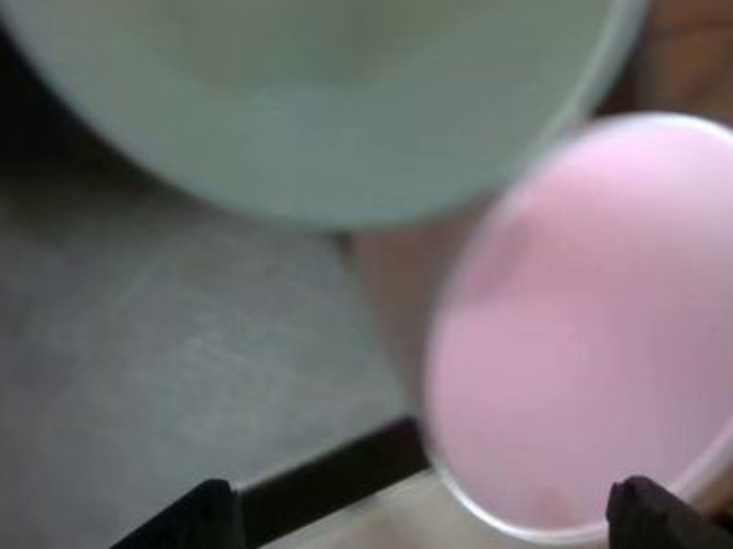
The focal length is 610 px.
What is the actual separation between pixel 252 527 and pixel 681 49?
0.199 m

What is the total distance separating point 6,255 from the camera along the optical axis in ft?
0.495

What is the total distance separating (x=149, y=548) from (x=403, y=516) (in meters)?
0.153

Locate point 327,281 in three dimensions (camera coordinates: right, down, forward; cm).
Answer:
(-1.1, 0.2, 17.4)

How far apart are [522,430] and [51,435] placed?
12.6 cm

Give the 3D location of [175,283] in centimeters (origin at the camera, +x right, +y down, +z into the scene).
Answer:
(-4.9, 0.3, 16.3)

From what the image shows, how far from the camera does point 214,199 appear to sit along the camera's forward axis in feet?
0.243

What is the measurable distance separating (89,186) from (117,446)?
0.236ft

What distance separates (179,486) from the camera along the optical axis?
0.181 metres

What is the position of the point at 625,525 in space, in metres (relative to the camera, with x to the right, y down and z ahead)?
(0.039, 0.038, 0.088)

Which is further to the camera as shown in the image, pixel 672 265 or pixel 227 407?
pixel 227 407

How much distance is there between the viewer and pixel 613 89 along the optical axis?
17.9 centimetres

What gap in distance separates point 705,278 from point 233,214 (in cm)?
11.2

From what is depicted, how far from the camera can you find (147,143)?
6.9cm

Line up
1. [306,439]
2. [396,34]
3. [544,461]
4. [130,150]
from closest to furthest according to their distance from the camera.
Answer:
[130,150]
[544,461]
[396,34]
[306,439]

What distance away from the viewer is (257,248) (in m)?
0.166

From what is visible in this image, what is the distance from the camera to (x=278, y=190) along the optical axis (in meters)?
0.077

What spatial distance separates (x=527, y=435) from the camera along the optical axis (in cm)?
11.2

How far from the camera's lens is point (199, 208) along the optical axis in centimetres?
15.9

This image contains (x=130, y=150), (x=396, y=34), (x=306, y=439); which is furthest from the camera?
(x=306, y=439)

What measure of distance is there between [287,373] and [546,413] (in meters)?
0.085

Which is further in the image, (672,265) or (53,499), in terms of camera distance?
(53,499)

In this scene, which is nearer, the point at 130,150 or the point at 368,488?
the point at 130,150
